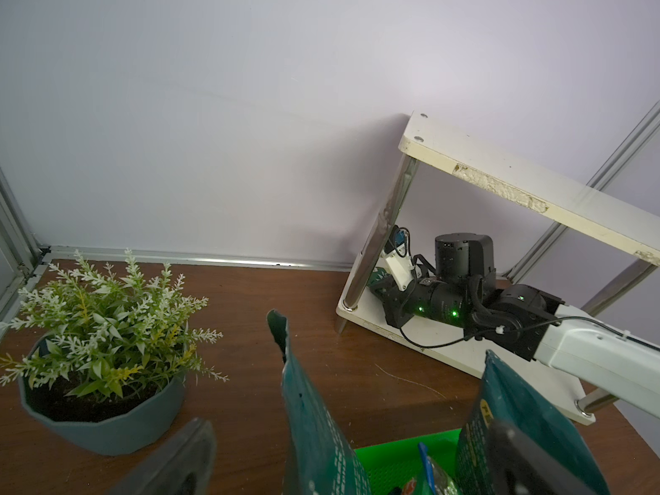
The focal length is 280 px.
Horizontally, the potted plant located at (103,340) is offset from the gripper to the left.
For the fingertips to be even with the potted plant located at (103,340), the arm must advance 12 centimetres.
